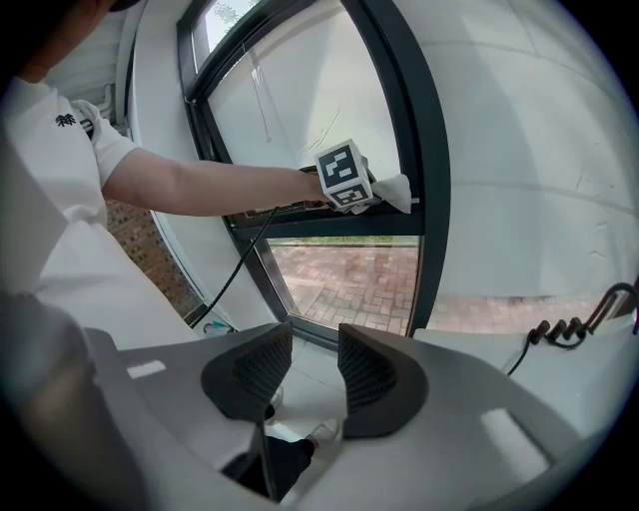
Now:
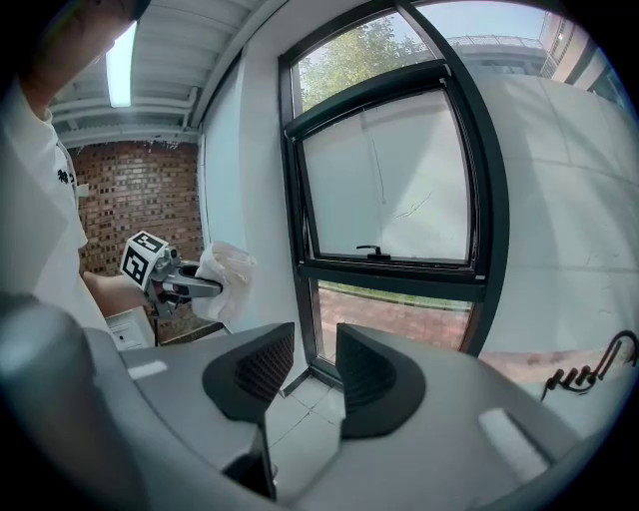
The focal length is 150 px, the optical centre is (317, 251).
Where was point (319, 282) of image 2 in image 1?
[268, 241]
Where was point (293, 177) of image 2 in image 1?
[201, 140]
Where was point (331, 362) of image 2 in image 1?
[304, 319]
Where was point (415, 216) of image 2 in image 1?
[328, 141]
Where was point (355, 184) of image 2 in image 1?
[260, 125]
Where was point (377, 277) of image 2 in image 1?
[295, 223]
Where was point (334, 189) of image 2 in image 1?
[244, 138]
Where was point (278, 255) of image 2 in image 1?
[207, 224]
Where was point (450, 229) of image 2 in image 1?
[373, 147]
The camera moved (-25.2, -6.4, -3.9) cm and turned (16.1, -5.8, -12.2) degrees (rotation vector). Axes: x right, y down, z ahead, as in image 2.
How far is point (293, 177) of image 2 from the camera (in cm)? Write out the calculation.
Same point in image 1: (201, 140)
Lens distortion: too large to triangulate
Depth by eye ≈ 73.7 cm
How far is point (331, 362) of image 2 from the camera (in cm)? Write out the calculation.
Same point in image 1: (304, 319)
Lens distortion: too large to triangulate
Depth by eye ≈ 93.3 cm
